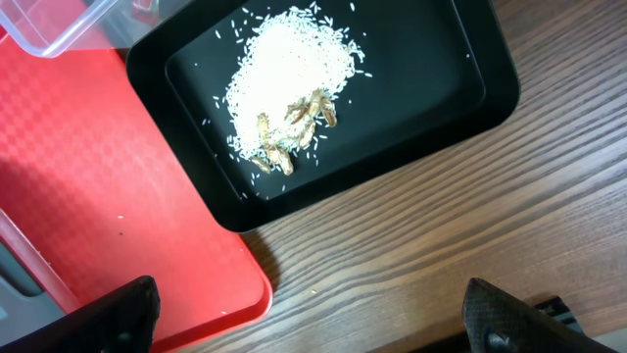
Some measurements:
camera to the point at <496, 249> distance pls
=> approximately 30.2 centimetres
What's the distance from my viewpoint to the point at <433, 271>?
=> approximately 32.2 centimetres
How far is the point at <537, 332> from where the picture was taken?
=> approximately 6.5 centimetres
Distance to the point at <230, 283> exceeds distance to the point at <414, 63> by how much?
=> approximately 11.3 centimetres
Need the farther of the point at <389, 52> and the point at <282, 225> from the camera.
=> the point at <282, 225>
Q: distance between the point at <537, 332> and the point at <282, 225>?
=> approximately 28.2 centimetres
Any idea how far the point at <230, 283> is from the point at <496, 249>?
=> approximately 28.7 centimetres
